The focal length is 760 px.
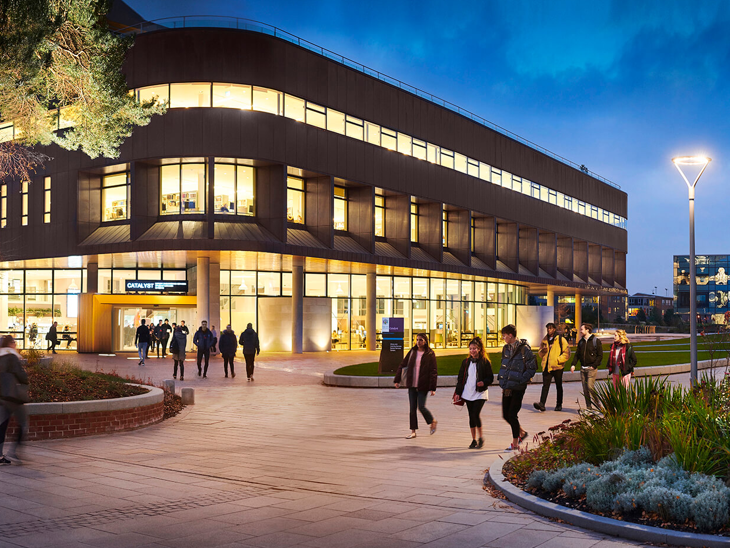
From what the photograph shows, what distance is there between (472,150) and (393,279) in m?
10.1

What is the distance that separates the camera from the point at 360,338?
138 ft

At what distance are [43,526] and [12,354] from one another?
4.27 m

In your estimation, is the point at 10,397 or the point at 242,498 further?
the point at 10,397

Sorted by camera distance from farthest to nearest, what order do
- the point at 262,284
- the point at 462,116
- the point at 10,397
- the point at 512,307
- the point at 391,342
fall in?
the point at 512,307, the point at 462,116, the point at 262,284, the point at 391,342, the point at 10,397

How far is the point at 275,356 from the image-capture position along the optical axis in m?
34.8

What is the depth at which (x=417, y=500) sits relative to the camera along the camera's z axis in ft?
26.6

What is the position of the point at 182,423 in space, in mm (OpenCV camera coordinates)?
(-3446, 2825, 14497)

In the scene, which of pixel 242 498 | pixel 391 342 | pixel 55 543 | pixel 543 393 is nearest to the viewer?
pixel 55 543

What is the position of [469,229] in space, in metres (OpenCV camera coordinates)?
(6.40, -2.70, 46.64)

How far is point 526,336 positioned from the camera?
53.2 meters

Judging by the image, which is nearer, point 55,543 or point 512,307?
point 55,543

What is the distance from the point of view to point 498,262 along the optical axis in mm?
52464

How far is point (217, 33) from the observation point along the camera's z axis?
3427 centimetres

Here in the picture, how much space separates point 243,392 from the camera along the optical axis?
20.5 metres

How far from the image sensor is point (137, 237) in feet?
111

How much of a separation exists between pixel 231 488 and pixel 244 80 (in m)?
28.0

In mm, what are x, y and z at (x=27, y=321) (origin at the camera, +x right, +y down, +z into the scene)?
(-18142, 2535, 41427)

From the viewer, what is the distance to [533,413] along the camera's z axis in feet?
53.4

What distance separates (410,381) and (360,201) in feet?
90.4

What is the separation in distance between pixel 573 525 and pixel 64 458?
7.10 m

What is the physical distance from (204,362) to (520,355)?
17615 mm

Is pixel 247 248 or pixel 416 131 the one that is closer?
pixel 247 248
